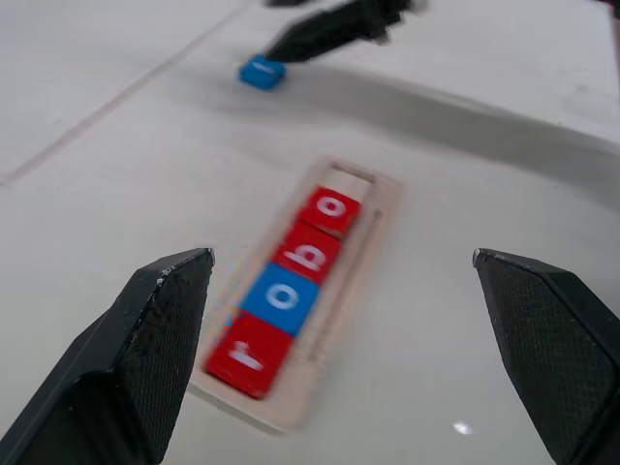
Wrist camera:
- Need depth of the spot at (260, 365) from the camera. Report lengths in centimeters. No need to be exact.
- 17 cm
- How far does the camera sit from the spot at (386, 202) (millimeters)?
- 241 mm
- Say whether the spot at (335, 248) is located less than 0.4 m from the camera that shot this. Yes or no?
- Yes
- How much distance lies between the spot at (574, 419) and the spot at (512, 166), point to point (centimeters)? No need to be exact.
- 25 cm
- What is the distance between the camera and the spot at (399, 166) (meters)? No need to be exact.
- 0.27 m
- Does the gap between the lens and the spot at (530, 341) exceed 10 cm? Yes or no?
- No
